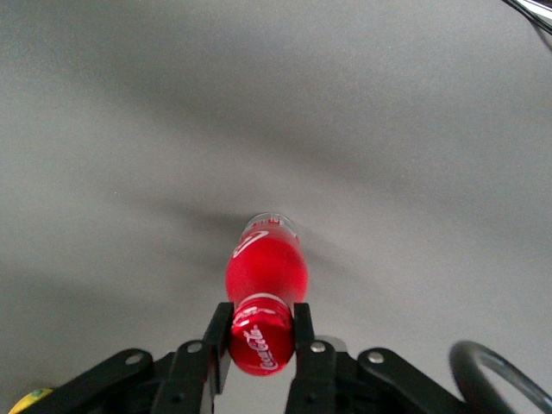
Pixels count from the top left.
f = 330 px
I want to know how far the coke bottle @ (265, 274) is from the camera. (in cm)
17.0

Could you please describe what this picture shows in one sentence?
A red Coca-Cola bottle sits between the black fingers of a gripper, against a plain grey surface.

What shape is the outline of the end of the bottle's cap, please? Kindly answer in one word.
Round

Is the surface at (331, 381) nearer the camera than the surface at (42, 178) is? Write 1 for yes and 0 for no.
1

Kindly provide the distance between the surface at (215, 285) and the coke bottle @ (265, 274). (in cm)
15.9

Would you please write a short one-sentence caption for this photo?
A black gripper closes around the capped end of a red Coca-Cola bottle.

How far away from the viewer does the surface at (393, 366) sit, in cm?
9.7

